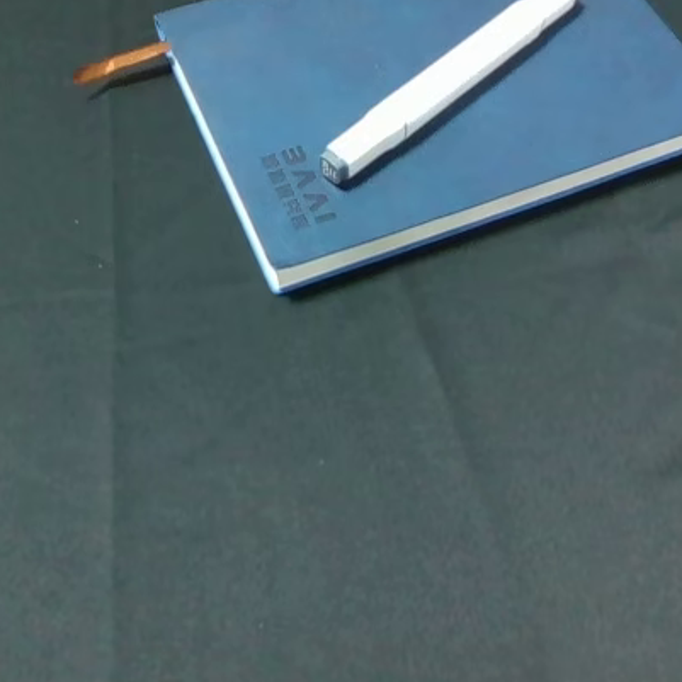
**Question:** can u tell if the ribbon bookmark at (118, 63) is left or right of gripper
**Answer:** left

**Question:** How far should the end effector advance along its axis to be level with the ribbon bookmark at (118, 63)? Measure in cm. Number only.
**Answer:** 35.8

